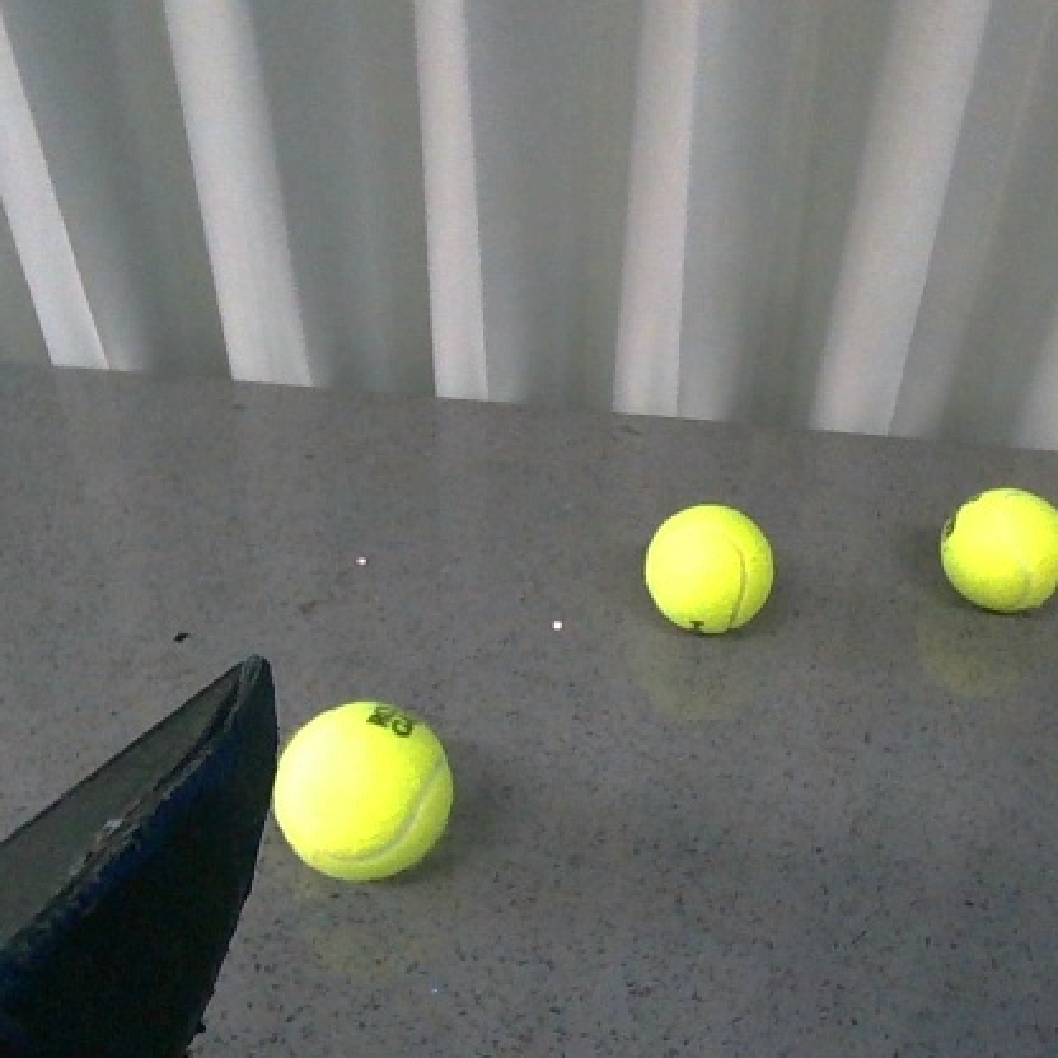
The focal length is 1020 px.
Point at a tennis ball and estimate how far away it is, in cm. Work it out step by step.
Pixel: (364, 794)
Edges: (363, 700), (363, 881)
Apparent span = 881 - 700 = 181 px
Actual span ≈ 6.6 cm
Distance = focal length * actual span / apparent span = 1020 * 6.6 / 181 = 37.2 cm
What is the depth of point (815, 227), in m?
0.679
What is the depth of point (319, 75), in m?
0.649
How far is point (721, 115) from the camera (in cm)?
62.7
